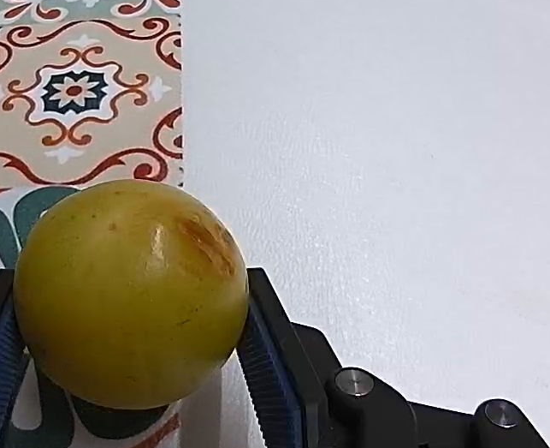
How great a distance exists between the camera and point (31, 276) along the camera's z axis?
9.0 cm

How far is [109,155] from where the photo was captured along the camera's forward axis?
17.6 centimetres

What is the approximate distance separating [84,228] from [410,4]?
0.21m

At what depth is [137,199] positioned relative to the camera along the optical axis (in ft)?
0.31

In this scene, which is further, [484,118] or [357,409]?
[484,118]

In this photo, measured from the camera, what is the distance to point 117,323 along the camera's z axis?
0.09m

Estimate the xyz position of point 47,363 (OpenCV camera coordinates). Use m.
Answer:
(-0.042, 0.029, 0.094)

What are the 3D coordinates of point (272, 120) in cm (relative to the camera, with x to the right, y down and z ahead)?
(-0.1, -3.7, 19.1)

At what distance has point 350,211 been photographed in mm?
176

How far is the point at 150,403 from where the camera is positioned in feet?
0.33

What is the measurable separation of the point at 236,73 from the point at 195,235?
12.5 cm

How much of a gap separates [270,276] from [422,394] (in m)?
0.06

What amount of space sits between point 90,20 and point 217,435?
17.9cm

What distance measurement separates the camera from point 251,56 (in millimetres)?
208

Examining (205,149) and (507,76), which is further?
(507,76)

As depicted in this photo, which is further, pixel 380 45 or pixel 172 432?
pixel 380 45

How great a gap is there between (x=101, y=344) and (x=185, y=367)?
16 millimetres

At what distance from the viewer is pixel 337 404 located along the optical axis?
0.265ft

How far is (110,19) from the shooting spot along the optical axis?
0.696 ft

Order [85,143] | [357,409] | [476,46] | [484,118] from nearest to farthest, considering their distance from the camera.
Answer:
[357,409]
[85,143]
[484,118]
[476,46]

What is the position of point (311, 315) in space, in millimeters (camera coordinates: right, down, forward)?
(12, 27, 157)

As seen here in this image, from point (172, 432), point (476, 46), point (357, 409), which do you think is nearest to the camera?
point (357, 409)

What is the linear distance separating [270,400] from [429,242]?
10.1cm
